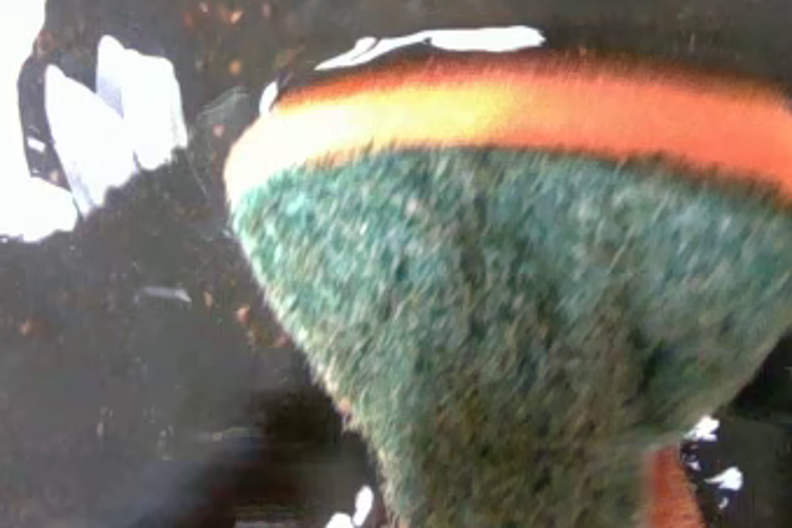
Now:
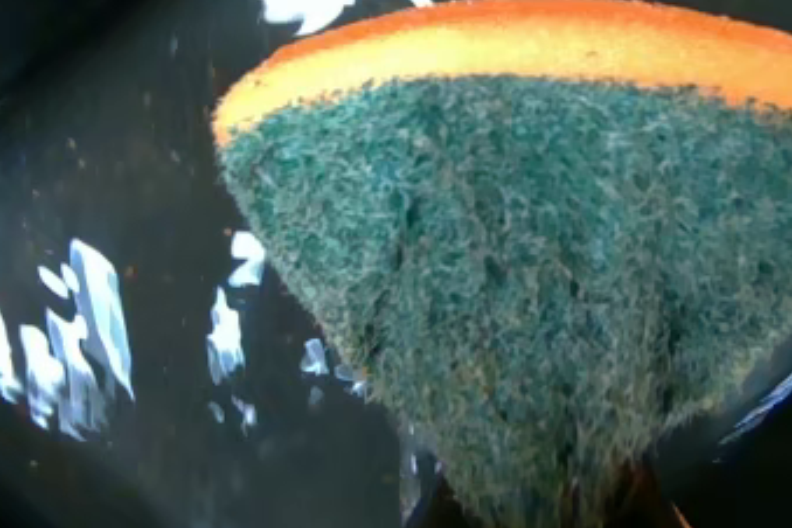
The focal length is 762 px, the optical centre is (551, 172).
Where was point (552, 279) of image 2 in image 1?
moved
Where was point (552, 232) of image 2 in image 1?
moved
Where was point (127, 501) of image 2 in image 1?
out of view
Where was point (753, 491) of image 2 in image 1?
out of view
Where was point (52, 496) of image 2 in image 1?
out of view
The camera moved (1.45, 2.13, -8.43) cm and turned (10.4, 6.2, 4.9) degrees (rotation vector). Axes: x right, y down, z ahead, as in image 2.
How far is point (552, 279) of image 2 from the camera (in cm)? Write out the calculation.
In image 1: it moved, so can't triangulate
Estimated depth ≈ 5.8 cm
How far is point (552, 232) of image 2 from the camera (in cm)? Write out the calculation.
In image 1: it moved, so can't triangulate
Estimated depth ≈ 5.8 cm
